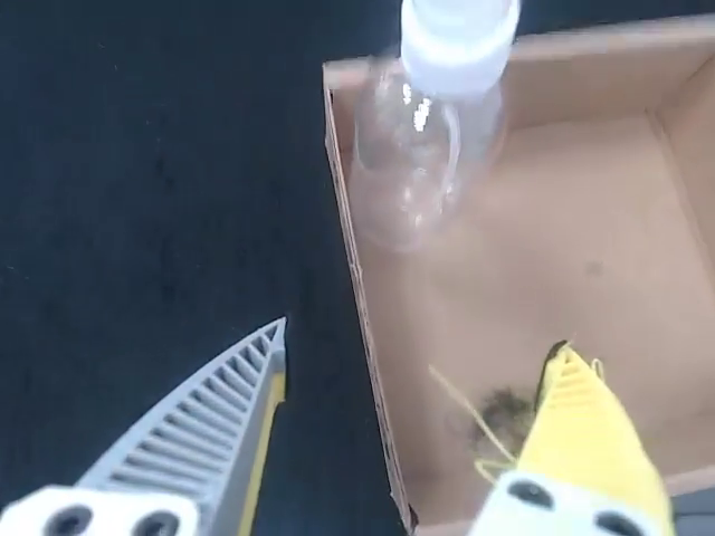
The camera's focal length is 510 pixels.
### I need to know: is the cardboard box at (603, 213) over 510 millimetres from the camera?
a: Yes b: No
b

### Which object, the point at (343, 371) or the point at (163, 491), has more distance to the camera?
a: the point at (343, 371) b: the point at (163, 491)
a

### The point at (555, 200) is how far from the camera?
a: 220 millimetres b: 463 millimetres c: 104 millimetres
a

